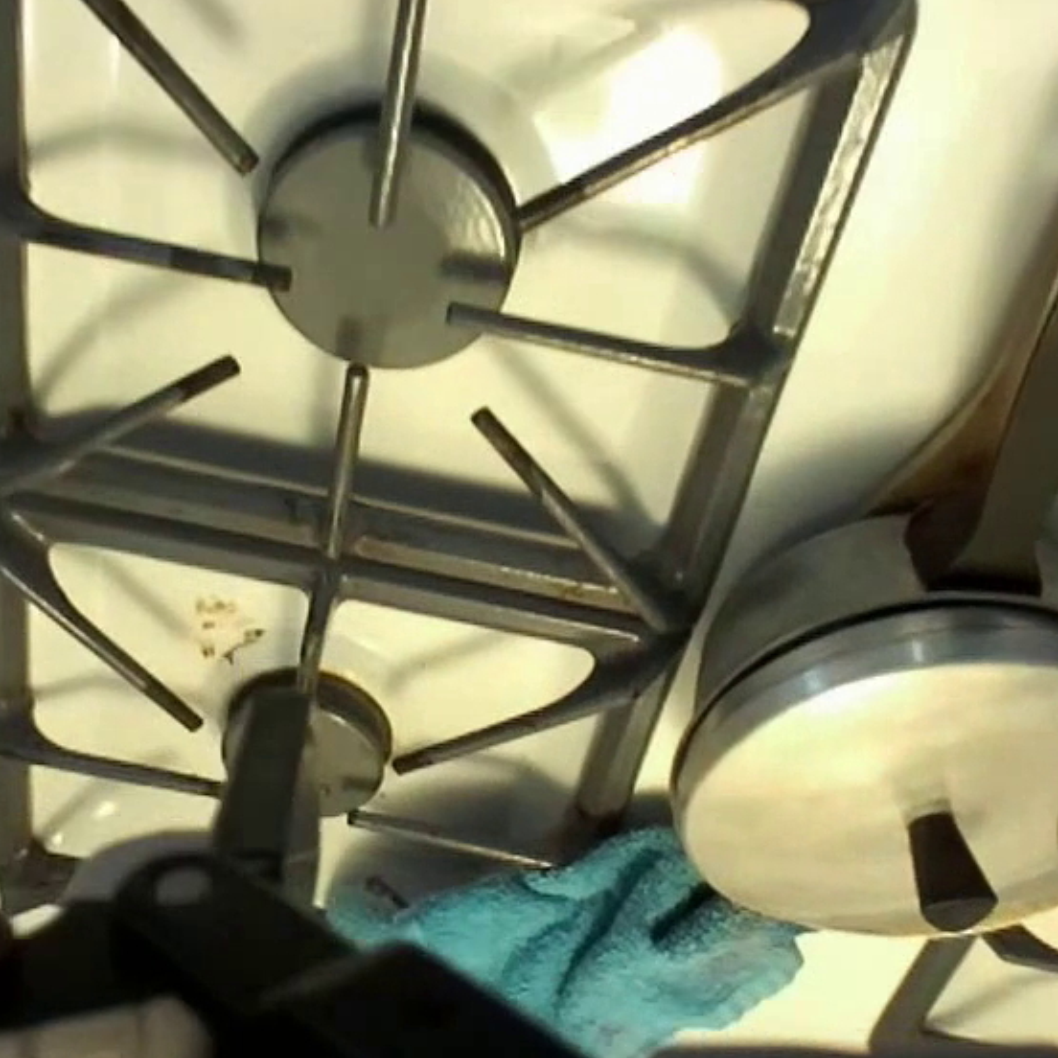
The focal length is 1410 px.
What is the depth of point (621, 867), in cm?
54.1
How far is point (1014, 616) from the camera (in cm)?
39.5
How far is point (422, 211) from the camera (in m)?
0.421
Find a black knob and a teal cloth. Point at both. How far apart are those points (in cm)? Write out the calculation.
Black knob: at (951, 884), depth ≈ 40.9 cm
Teal cloth: at (602, 942), depth ≈ 53.8 cm
Offset in the image plane ≈ 10.0 cm
Depth offset = 53.8 - 40.9 = 12.9 cm
Straight-line distance = sqrt(offset in the image plane^2 + depth offset^2) = sqrt(10.0^2 + 12.9^2) = 16.3 cm
